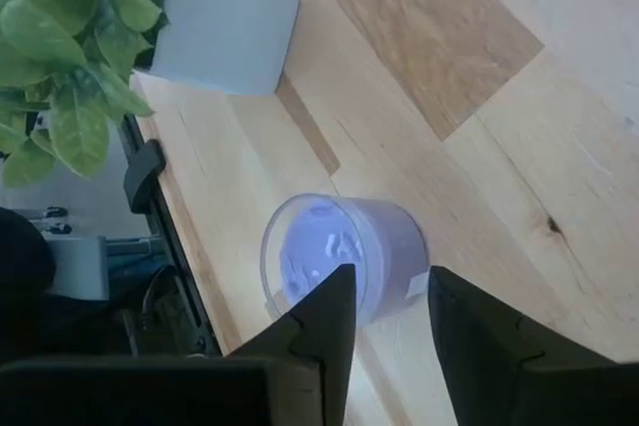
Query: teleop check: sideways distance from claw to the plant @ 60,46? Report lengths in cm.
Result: 8.6 to the left
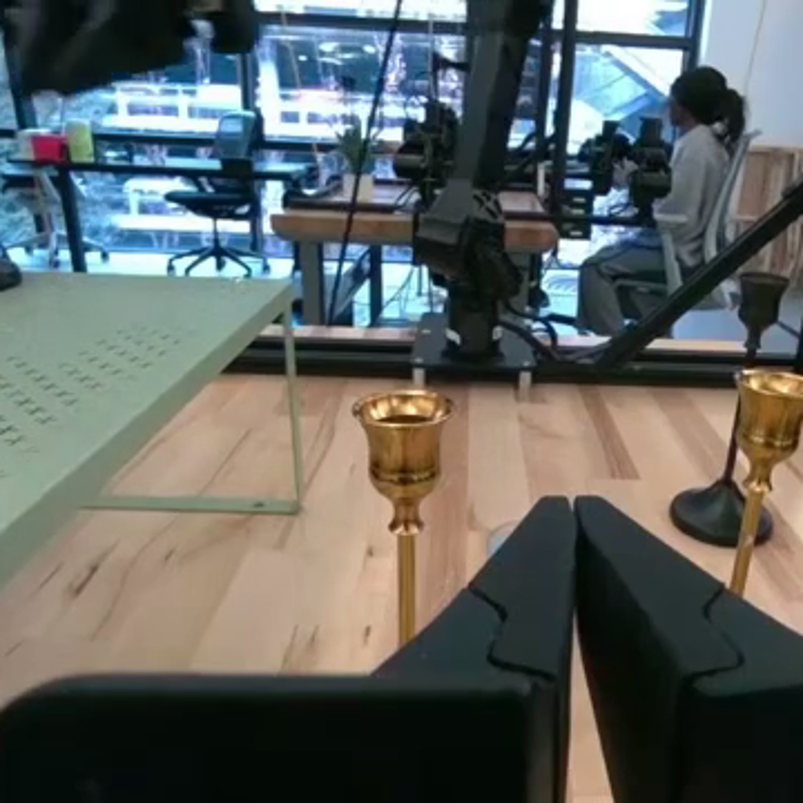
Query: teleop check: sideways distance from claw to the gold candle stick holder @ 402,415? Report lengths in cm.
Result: 4.5 to the left
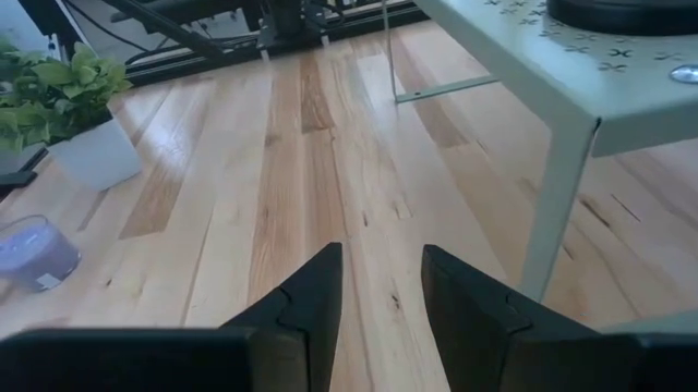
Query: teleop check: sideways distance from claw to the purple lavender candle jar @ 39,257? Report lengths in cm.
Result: 25.9 to the left
